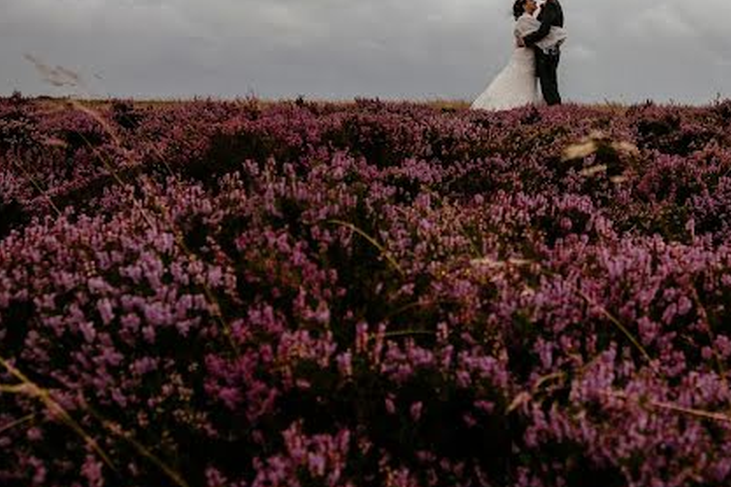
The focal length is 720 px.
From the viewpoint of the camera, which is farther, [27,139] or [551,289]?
[27,139]

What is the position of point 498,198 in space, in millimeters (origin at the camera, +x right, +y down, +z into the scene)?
(923, -307, 4864)

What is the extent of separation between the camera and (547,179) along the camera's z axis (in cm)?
561

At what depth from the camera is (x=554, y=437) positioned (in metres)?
2.52

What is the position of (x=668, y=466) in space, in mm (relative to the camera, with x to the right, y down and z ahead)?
(997, 731, 2328)

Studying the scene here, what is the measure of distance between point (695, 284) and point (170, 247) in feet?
8.56

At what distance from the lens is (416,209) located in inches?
167

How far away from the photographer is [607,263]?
11.2ft

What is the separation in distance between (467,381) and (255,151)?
150 inches

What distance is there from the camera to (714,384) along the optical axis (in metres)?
2.58

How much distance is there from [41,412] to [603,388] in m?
2.05

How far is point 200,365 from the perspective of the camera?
3.09 meters

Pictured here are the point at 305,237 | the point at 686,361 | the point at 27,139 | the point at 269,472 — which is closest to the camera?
the point at 269,472

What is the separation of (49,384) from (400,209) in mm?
1960

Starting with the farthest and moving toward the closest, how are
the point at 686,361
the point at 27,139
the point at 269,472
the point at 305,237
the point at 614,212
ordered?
the point at 27,139 > the point at 614,212 > the point at 305,237 > the point at 686,361 > the point at 269,472

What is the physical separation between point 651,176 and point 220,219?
3319 millimetres

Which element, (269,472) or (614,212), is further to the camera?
(614,212)

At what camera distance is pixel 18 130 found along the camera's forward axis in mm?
8666

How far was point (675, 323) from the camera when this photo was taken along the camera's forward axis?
3.19 metres

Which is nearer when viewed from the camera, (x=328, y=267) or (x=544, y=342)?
(x=544, y=342)

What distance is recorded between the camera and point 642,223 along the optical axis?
4639mm

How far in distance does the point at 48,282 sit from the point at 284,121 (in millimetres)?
3749

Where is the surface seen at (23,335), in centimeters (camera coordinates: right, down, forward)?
(-145, 38, 346)
